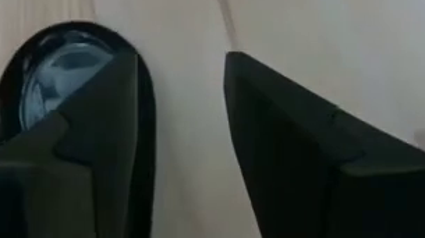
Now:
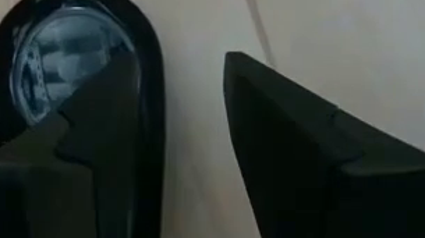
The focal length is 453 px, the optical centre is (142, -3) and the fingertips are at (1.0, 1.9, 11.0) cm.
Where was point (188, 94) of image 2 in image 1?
[176, 121]
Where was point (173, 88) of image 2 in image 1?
[163, 117]
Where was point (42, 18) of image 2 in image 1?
[48, 54]
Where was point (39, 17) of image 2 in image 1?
[45, 52]
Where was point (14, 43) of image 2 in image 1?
[24, 76]
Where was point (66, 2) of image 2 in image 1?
[70, 39]
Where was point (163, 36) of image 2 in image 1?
[154, 71]
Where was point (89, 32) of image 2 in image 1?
[90, 66]
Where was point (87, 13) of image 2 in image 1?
[88, 48]
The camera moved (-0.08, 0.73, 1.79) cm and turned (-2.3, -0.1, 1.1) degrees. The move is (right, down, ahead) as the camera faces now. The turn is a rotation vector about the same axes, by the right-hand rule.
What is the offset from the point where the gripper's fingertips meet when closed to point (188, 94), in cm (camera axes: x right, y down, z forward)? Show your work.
In image 1: (176, 121)
Lens distortion: small
Without the rotation = (176, 121) rotated by (2.3, 0.1, -1.1) degrees = (179, 101)
Parallax in x = 179 - 188 = -9 px, too small to triangulate
Depth by eye ≈ 12.6 cm
Right of the camera = (x - centre x) · depth / focal length = (188 - 142) · 12.6 / 453 = 1.3 cm
Down from the camera = (y - centre y) · depth / focal length = (94 - (-3)) · 12.6 / 453 = 2.7 cm
Offset = (right, down, depth) - fingertips = (1.3, 2.7, 12.6) - (1.0, 1.9, 11.0) = (0.3, 0.8, 1.6) cm
Would the fingertips close on that exact spot? maybe
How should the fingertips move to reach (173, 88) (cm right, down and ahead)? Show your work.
In image 1: (163, 117)
Lens distortion: small
Without the rotation = (163, 117) rotated by (2.3, 0.1, -1.1) degrees = (166, 97)
Parallax in y = 97 - 88 = 9 px, too small to triangulate
Depth by eye ≈ 12.7 cm
Right of the camera = (x - centre x) · depth / focal length = (173 - 142) · 12.7 / 453 = 0.9 cm
Down from the camera = (y - centre y) · depth / focal length = (88 - (-3)) · 12.7 / 453 = 2.6 cm
Offset = (right, down, depth) - fingertips = (0.9, 2.6, 12.7) - (1.0, 1.9, 11.0) = (-0.1, 0.7, 1.7) cm
Would the fingertips close on that exact spot? maybe
